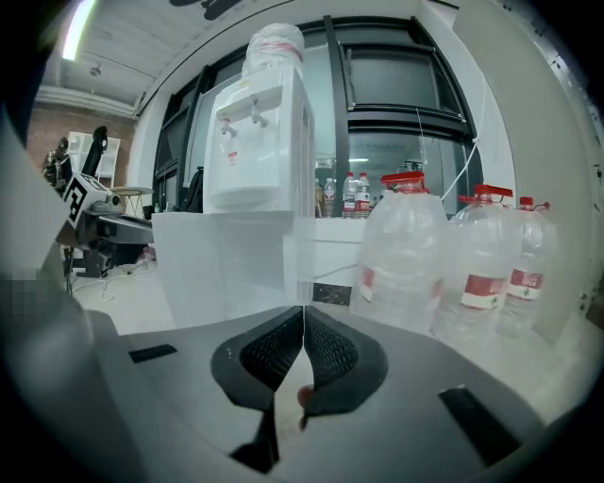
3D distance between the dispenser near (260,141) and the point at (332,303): 0.661 m
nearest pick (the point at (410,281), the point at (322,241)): the point at (410,281)
